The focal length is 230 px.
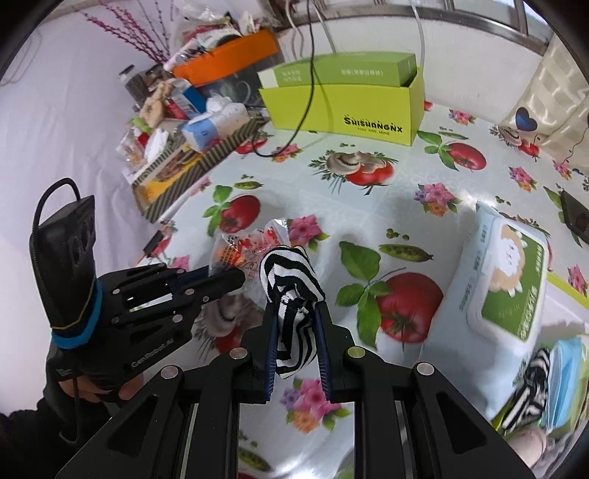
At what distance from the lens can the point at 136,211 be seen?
2.840 ft

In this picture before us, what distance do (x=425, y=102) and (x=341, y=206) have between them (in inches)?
12.57

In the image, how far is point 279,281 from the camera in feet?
0.42

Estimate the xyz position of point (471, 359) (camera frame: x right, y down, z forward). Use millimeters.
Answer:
(107, 66, 93)

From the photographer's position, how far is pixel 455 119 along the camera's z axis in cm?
27.7

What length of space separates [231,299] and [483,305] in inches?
8.83

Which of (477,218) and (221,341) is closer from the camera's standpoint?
(477,218)

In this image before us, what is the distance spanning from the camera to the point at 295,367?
0.361ft

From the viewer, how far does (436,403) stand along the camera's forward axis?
0.160 feet

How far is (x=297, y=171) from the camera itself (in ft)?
1.00

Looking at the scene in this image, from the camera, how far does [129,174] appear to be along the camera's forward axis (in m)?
0.64

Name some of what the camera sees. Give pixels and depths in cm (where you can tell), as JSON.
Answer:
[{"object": "phone", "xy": [574, 217]}, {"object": "snack packet", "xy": [254, 240]}, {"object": "lime-green open box", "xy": [342, 111], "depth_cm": 28.4}]

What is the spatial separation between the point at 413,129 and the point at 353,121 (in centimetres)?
9.1

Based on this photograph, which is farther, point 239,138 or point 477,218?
point 239,138

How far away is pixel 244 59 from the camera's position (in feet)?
1.17

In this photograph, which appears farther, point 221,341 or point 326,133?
point 326,133

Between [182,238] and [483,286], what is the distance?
1.163 ft

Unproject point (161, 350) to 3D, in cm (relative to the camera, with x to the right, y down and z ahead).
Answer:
(-8.4, 6.3, 11.4)
